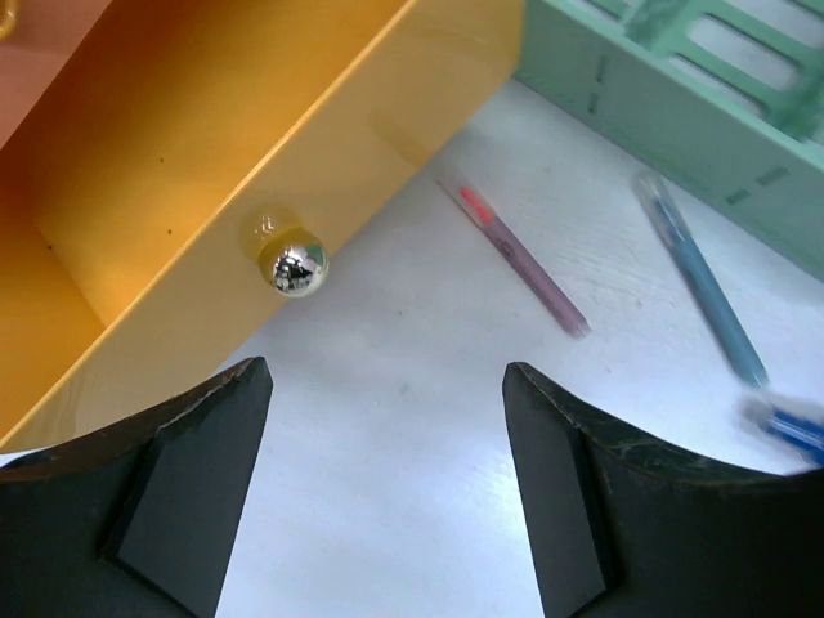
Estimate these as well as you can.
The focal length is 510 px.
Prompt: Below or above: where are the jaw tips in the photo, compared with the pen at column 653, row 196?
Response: below

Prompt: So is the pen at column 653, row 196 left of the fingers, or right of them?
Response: right

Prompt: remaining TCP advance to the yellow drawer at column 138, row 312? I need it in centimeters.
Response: 1.6 cm

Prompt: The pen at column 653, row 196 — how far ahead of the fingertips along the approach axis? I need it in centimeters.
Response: 13.8 cm

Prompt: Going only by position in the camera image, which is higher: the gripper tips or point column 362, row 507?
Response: the gripper tips

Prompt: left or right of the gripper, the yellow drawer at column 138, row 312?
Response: left

